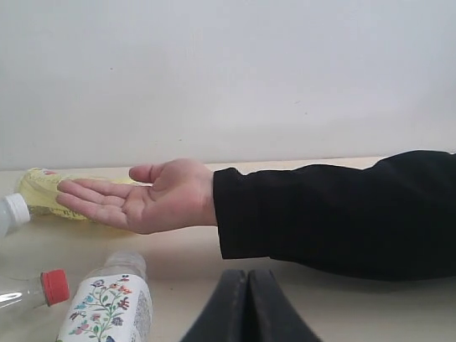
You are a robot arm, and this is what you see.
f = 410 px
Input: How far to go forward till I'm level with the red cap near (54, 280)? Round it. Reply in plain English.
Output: Counting only the direction the gripper points, the red cap near (54, 280) is ahead of the jaw tips by 24 cm.
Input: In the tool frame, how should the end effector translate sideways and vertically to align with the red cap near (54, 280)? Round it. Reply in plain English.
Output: To center the red cap near (54, 280) on the tool axis, the gripper moves 18 cm to the left and 15 cm down.
